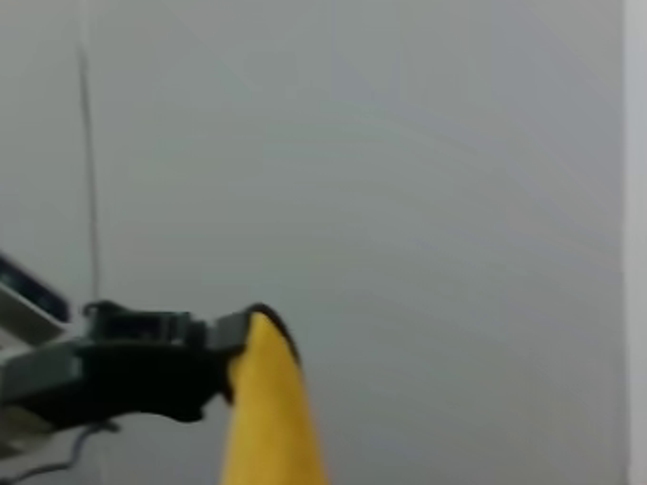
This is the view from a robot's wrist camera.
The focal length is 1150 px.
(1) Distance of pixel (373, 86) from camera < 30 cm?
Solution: no
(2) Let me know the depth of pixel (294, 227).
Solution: approximately 80.4 cm
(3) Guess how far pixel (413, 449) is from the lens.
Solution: approximately 82.9 cm
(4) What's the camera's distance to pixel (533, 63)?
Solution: approximately 85.4 cm
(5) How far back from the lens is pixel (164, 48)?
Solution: approximately 77.7 cm
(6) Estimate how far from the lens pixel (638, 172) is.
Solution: approximately 85.8 cm
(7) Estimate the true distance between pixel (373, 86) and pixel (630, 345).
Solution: approximately 27.4 cm
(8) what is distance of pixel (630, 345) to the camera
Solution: approximately 87.1 cm
